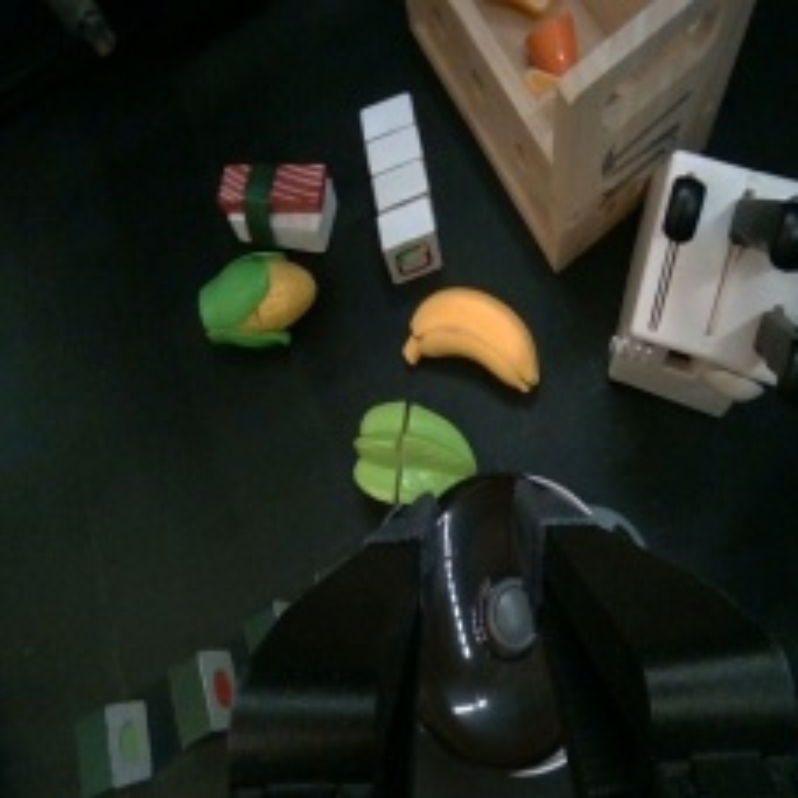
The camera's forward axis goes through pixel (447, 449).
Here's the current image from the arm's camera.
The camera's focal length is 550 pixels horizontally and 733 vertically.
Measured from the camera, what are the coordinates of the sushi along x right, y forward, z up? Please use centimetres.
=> (-11.6, 36.9, 12.6)
